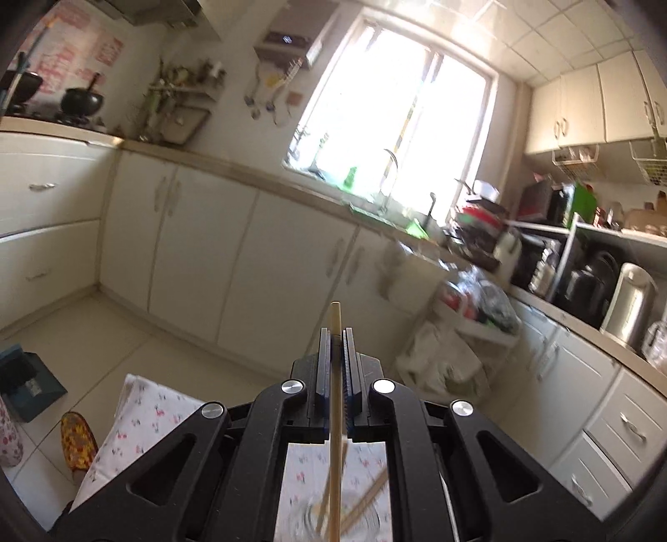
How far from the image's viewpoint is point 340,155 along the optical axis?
1.404 meters

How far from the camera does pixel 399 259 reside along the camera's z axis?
2.682 feet

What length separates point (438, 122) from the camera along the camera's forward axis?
54.29 inches

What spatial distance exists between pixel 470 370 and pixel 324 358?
2.594ft

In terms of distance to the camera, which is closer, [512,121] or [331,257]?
[331,257]

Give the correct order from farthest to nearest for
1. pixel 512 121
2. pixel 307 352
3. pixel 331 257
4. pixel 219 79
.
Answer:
pixel 512 121 → pixel 219 79 → pixel 307 352 → pixel 331 257

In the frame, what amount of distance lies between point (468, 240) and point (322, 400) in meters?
1.123

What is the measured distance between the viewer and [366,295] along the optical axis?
36.89 inches

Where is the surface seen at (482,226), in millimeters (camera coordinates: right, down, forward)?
(747, -225, 1107)

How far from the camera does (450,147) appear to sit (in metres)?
1.417

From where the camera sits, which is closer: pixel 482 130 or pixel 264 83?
pixel 264 83

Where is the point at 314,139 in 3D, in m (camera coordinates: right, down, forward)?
(-0.100, -0.776, 1.375)

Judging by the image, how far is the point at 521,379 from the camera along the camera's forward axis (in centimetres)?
70.6

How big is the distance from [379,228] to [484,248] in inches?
23.02

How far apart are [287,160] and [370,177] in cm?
49.3

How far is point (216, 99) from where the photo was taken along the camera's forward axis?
1179 mm

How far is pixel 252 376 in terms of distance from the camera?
1.004 meters
